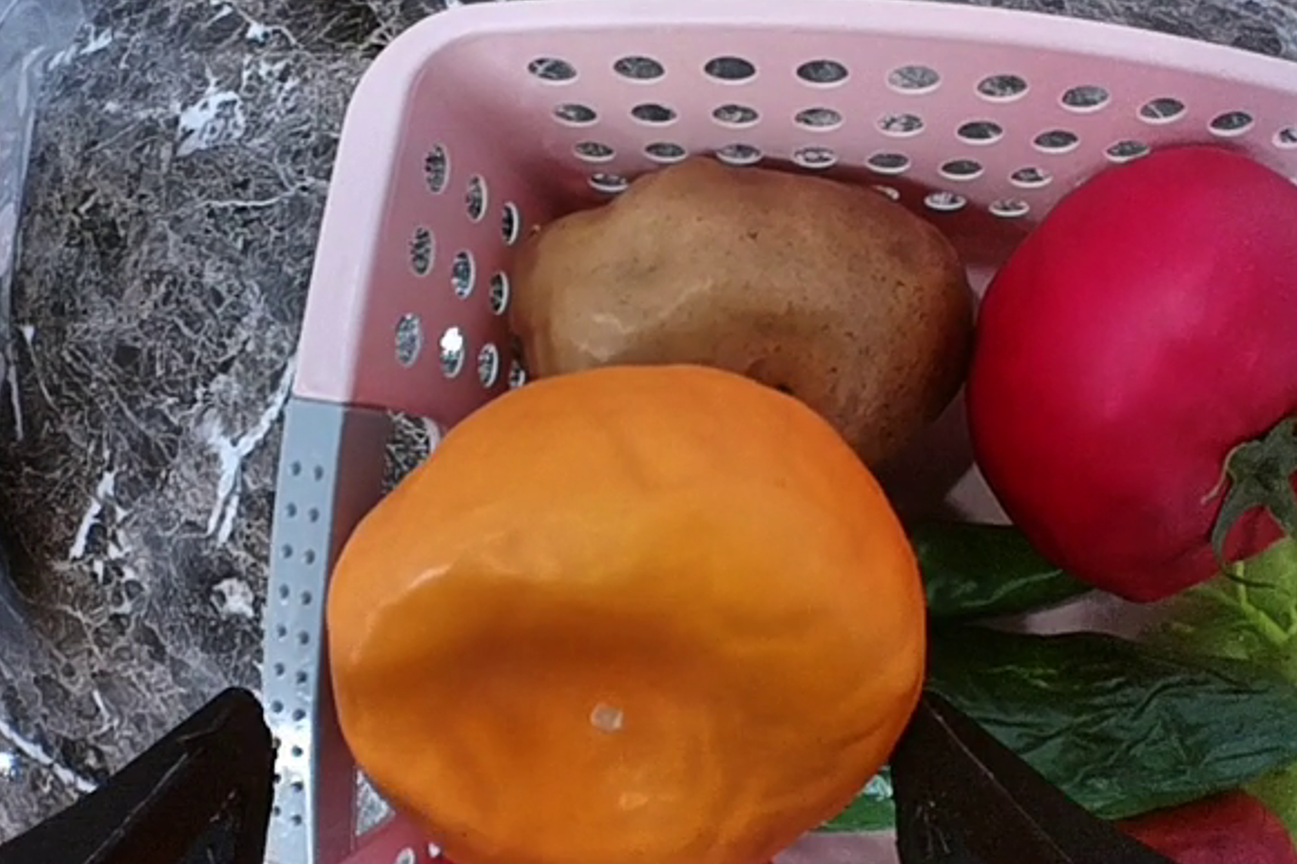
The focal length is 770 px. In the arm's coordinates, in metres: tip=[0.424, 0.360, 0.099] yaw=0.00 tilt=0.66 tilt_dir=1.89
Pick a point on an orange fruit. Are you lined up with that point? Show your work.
Orange fruit: pixel (623, 624)
Going straight down, the gripper lands at: (582, 744)
Gap right in the picture ≈ 0.009 m
Gap up in the picture ≈ 0.020 m
Picture right, in the arm's axes = (cos(yaw), sin(yaw)) = (cos(0.00), sin(0.00)) = (1.000, 0.000)
Picture up, in the arm's axes = (-sin(yaw), cos(yaw)) = (0.000, 1.000)
Move = gap right × picture right + gap up × picture up = 0.009 × (1.000, 0.000) + 0.020 × (0.000, 1.000) = (0.009, 0.020) m
Target = tip + move = (0.424, 0.360) + (0.009, 0.020) = (0.433, 0.380) m
Length of the move = √(0.009² + 0.020²) = 0.022 m
Lined up (within 0.02 m)? 0.022 ≥ 0.02, so no
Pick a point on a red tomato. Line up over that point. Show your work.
Red tomato: pixel (1137, 356)
Going straight down, the gripper lands at: (582, 744)
Gap right in the picture ≈ 0.080 m
Gap up in the picture ≈ 0.050 m
Picture right, in the arm's axes = (cos(yaw), sin(yaw)) = (cos(0.00), sin(0.00)) = (1.000, 0.000)
Picture up, in the arm's axes = (-sin(yaw), cos(yaw)) = (0.000, 1.000)
Move = gap right × picture right + gap up × picture up = 0.080 × (1.000, 0.000) + 0.050 × (0.000, 1.000) = (0.080, 0.050) m
Target = tip + move = (0.424, 0.360) + (0.080, 0.050) = (0.504, 0.410) m
Length of the move = √(0.080² + 0.050²) = 0.094 m
Lined up already (within 0.02 m)? 0.094 ≥ 0.02, so no
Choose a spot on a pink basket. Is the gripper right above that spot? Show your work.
Pink basket: pixel (556, 43)
Going straight down, the gripper lands at: (582, 744)
Gap right in the picture ≈ -0.004 m
Gap up in the picture ≈ 0.103 m
Picture right, in the arm's axes = (cos(yaw), sin(yaw)) = (cos(0.00), sin(0.00)) = (1.000, 0.000)
Picture up, in the arm's axes = (-sin(yaw), cos(yaw)) = (0.000, 1.000)
Move = gap right × picture right + gap up × picture up = -0.004 × (1.000, 0.000) + 0.103 × (0.000, 1.000) = (-0.004, 0.103) m
Target = tip + move = (0.424, 0.360) + (-0.004, 0.103) = (0.420, 0.463) m
Length of the move = √((-0.004)² + 0.103²) = 0.103 m
Lined up (within 0.02 m)? 0.103 ≥ 0.02, so no
